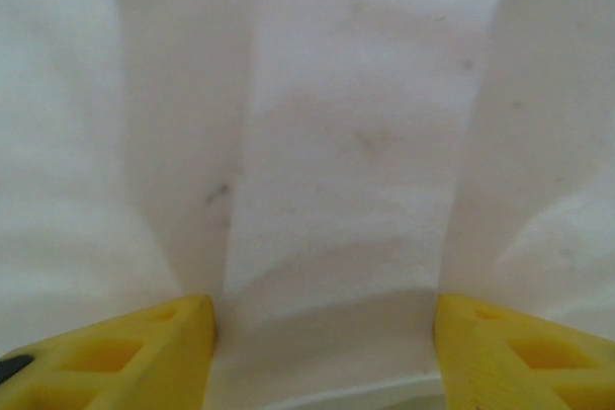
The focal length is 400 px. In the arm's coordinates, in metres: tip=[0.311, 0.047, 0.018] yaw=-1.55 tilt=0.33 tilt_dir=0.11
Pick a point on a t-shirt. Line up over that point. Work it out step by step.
T-shirt: pixel (349, 106)
Spot straight below the gripper: (324, 311)
Offset right in the picture ~ 0.006 m
Offset up in the picture ~ 0.049 m
Picture right, in the arm's axes = (cos(yaw), sin(yaw)) = (cos(-1.55), sin(-1.55)) = (0.021, -1.000)
Picture up, in the arm's axes = (-sin(yaw), cos(yaw)) = (1.000, 0.021)
Move = offset right * picture right + offset up * picture up = 0.006 * (0.021, -1.000) + 0.049 * (1.000, 0.021) = (0.049, -0.005) m
Target = tip + move = (0.311, 0.047) + (0.049, -0.005) = (0.360, 0.042) m
Length of the move = sqrt(0.049**2 + (-0.005)**2) = 0.049 m
Already lined up (within 0.02 m)? 0.049 >= 0.02, so no
